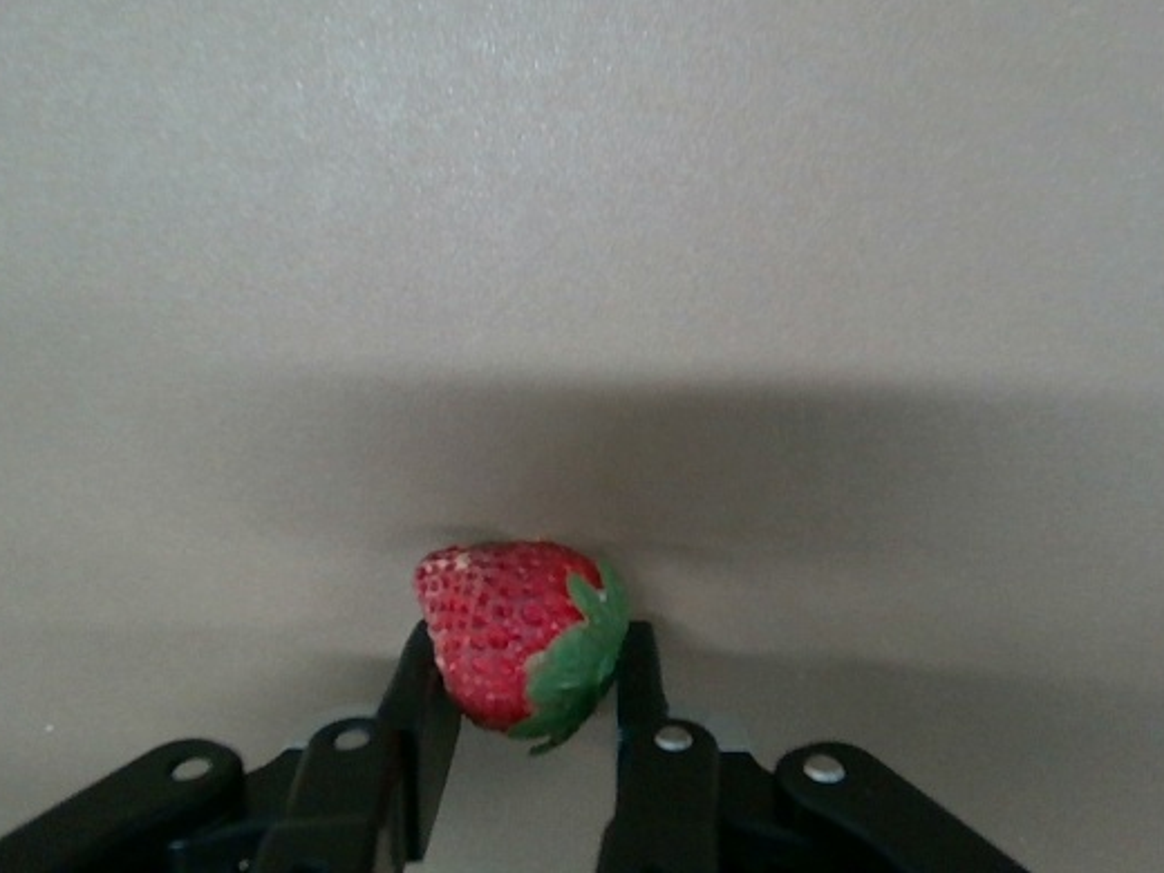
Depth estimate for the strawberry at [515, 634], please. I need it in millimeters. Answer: Close to 137 millimeters.
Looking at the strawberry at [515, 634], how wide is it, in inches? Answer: About 1.3 inches, judging by the image.
